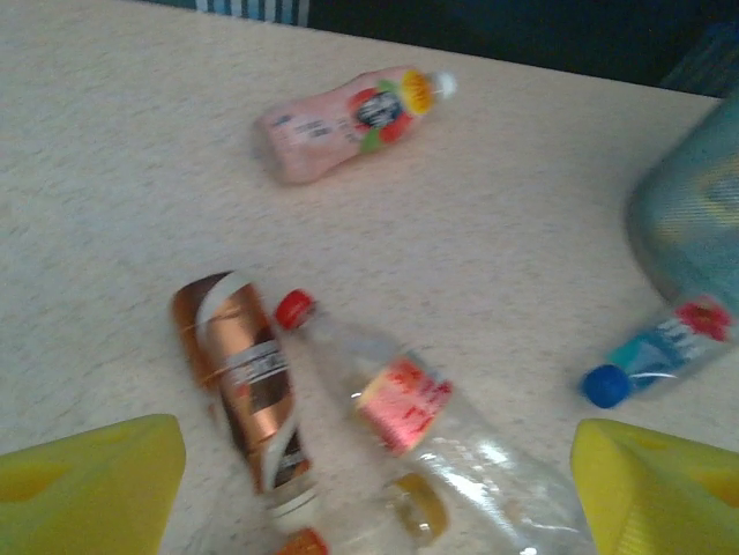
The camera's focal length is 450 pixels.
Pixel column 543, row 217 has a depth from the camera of 0.459m.
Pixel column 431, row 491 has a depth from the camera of 0.276m.
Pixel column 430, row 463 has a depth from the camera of 0.285m.
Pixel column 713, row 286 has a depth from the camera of 0.400m.
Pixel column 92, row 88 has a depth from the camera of 0.415m.
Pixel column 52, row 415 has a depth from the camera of 0.285m.
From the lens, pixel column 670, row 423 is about 0.377m away.
